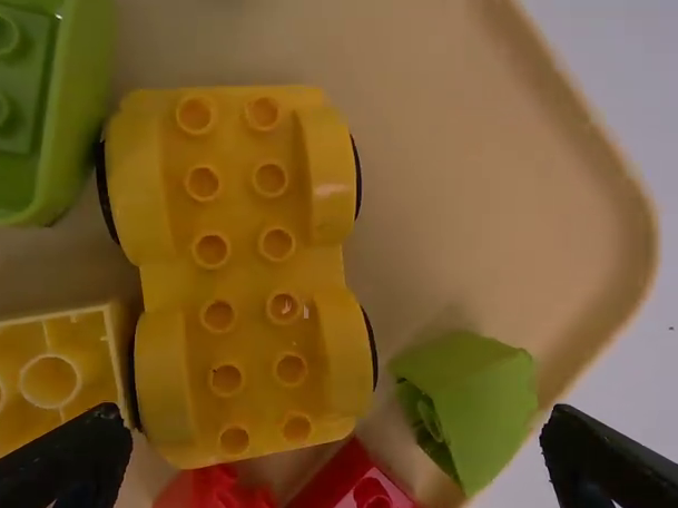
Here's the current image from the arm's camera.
What would it take, sideways and vertically, for the arm to point at the pink-red block @ (204, 501)?
(1) right 3.3 centimetres; down 2.9 centimetres
(2) left 3.3 centimetres; down 2.9 centimetres
(3) left 3.3 centimetres; up 2.9 centimetres
(4) right 3.3 centimetres; up 2.9 centimetres
=> (2) left 3.3 centimetres; down 2.9 centimetres
distance left right from fingers to the yellow block @ (234, 178)?
(1) right 2.5 centimetres
(2) left 2.5 centimetres
=> (2) left 2.5 centimetres
How far to the left or right of where the gripper is pointing is the green hollow block @ (467, 390)?
(1) left 3.6 centimetres
(2) right 3.6 centimetres
=> (2) right 3.6 centimetres
In the wrist camera image, does the gripper need to move up or down to point straight at the yellow block @ (234, 178)?
(1) up
(2) down
=> (1) up
In the approach direction, what's the distance between the fingertips and the yellow block @ (234, 178)?
(1) 6.0 centimetres
(2) 3.8 centimetres
=> (2) 3.8 centimetres
Along the viewing direction, how far away is the green hollow block @ (467, 390)?
(1) 7.7 centimetres
(2) 11.7 centimetres
=> (2) 11.7 centimetres
The pink-red block @ (204, 501) is how far from the camera?
(1) 11.0 centimetres
(2) 21.4 centimetres
(3) 41.7 centimetres
=> (1) 11.0 centimetres
